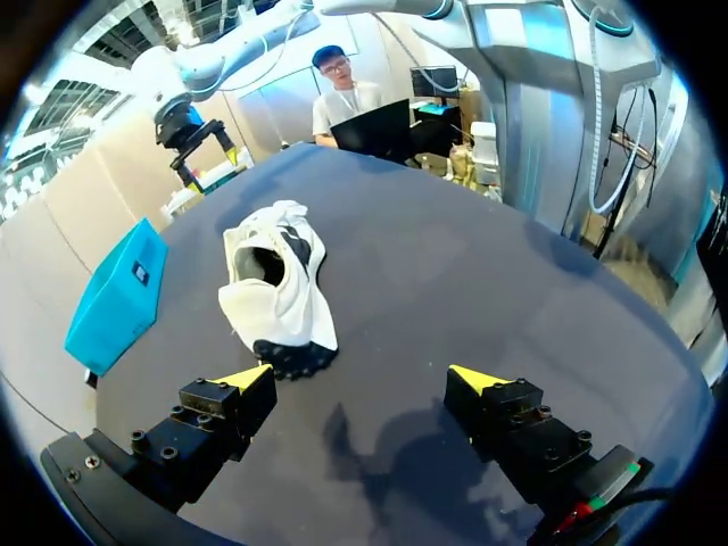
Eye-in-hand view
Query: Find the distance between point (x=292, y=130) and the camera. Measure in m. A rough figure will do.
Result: 1.76 m
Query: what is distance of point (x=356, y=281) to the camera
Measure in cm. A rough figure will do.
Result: 30 cm
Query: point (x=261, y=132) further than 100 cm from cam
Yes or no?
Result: yes
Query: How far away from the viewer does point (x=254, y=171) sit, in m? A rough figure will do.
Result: 0.81 m
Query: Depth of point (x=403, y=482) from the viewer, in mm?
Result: 141 mm
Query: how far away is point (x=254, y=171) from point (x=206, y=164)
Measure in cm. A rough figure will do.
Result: 143 cm
